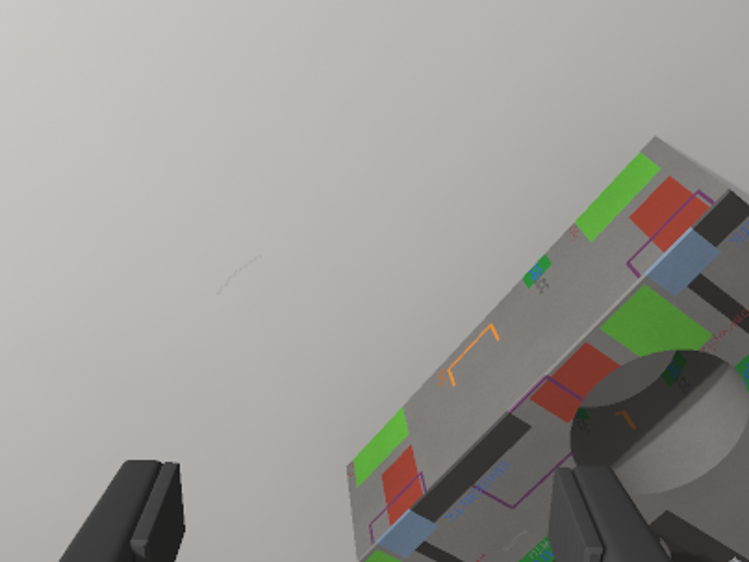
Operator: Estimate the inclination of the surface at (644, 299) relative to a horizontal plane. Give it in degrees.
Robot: 0
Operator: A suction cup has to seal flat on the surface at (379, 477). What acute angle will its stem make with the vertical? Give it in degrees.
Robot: 90
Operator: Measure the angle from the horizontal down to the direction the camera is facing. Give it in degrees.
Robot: 61
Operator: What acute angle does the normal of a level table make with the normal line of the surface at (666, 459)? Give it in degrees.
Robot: 90
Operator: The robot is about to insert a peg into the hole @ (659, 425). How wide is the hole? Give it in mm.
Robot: 46
